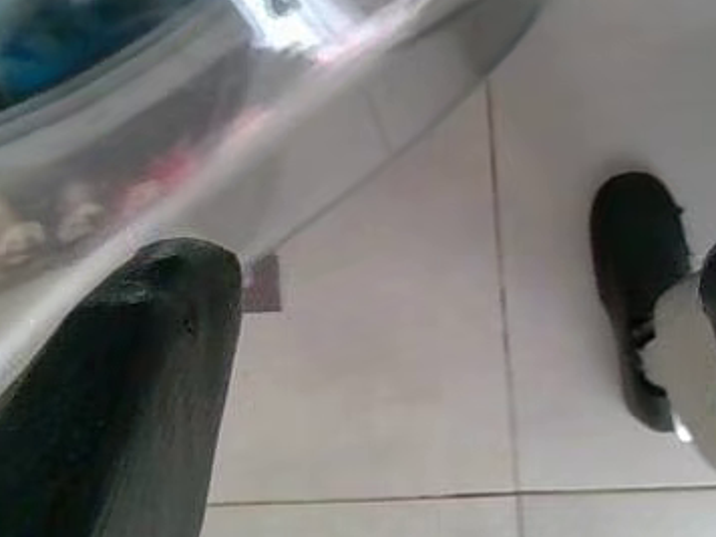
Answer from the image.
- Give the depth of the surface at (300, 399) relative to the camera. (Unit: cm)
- 66.5 cm
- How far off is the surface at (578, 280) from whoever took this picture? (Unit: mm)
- 615 mm
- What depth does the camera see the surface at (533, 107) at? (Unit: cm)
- 60.8 cm
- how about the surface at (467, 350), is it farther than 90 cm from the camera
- no
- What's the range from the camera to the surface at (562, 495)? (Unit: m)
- 0.632 m
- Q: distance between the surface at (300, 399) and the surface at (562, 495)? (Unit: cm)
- 21.8 cm
